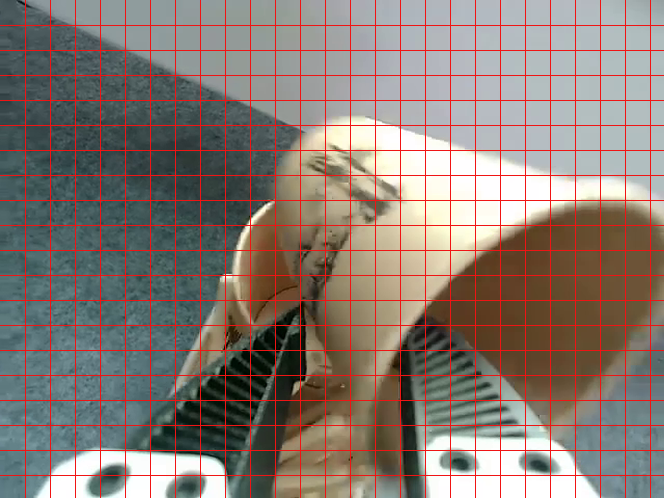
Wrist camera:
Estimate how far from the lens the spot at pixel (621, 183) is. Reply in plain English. It's roughly 36.9 cm from the lens.
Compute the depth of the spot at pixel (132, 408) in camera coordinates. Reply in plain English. Approximately 30.2 cm.
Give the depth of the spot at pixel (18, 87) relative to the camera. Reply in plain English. The depth is 39.8 cm.
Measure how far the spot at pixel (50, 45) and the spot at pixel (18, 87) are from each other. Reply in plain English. That's roughly 5.7 cm.
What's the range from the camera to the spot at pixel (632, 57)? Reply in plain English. I'd say 29.2 cm.
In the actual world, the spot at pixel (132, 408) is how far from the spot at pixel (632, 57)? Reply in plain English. Looks like 38.5 cm.
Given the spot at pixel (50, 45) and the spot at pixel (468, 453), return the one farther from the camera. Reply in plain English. the spot at pixel (50, 45)
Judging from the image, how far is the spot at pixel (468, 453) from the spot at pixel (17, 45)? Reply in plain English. Best guess: 50.7 cm.
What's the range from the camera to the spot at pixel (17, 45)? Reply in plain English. It's 42.0 cm away.
